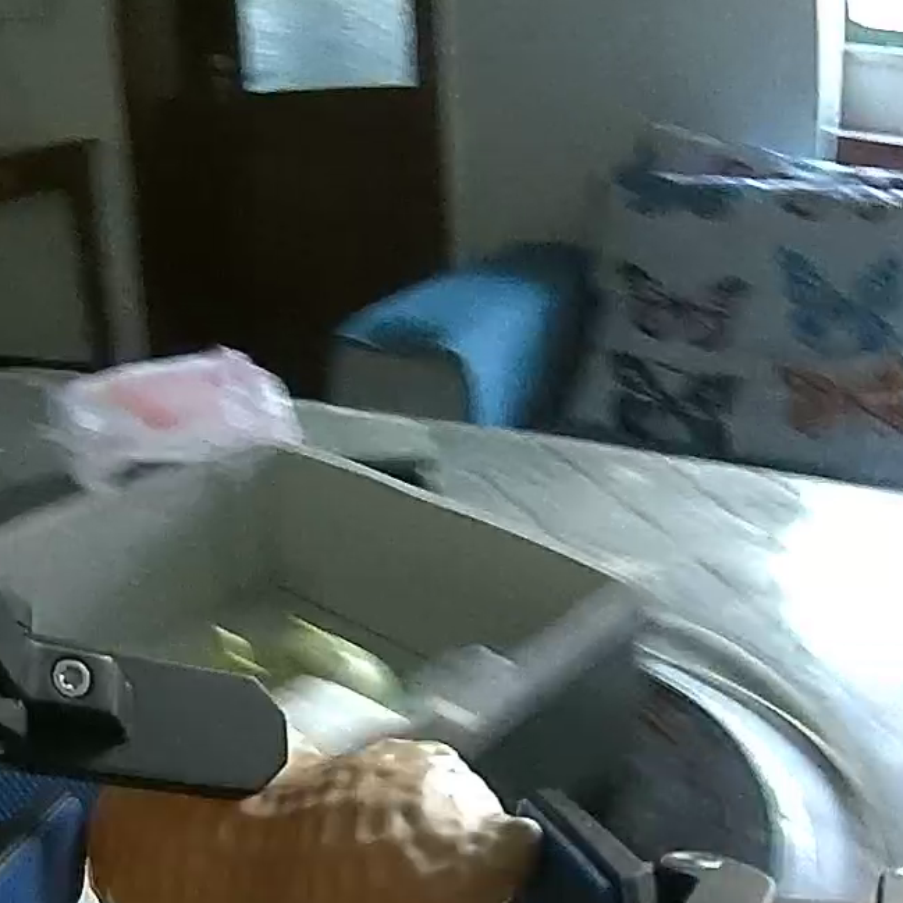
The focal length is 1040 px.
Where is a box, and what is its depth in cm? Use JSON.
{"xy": [248, 541], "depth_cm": 44.6}
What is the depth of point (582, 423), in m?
1.540
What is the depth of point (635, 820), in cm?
32.4
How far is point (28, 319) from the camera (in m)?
2.762
